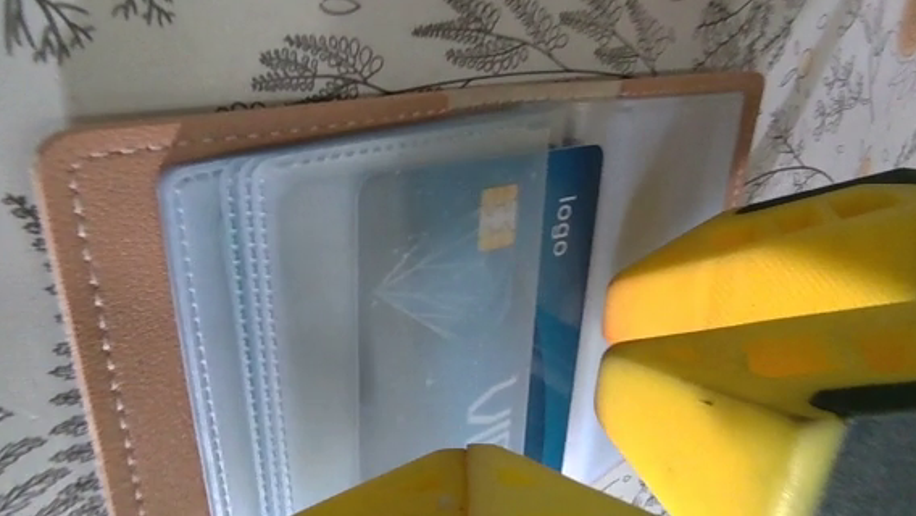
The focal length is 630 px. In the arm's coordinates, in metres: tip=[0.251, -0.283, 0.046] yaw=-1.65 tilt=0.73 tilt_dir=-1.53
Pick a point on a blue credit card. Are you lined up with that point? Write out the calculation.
Blue credit card: pixel (574, 166)
Going straight down, the gripper lands at: (386, 416)
Offset right in the picture ≈ 0.046 m
Offset up in the picture ≈ 0.036 m
Picture right, in the arm's axes = (cos(yaw), sin(yaw)) = (cos(-1.65), sin(-1.65)) = (-0.079, -0.997)
Picture up, in the arm's axes = (-sin(yaw), cos(yaw)) = (0.997, -0.079)
Move = offset right × picture right + offset up × picture up = 0.046 × (-0.079, -0.997) + 0.036 × (0.997, -0.079) = (0.032, -0.049) m
New position = tip + move = (0.251, -0.283) + (0.032, -0.049) = (0.283, -0.332) m
Distance to move = √(0.032² + (-0.049)²) = 0.059 m
Lined up (within 0.02 m)? 0.059 ≥ 0.02, so no
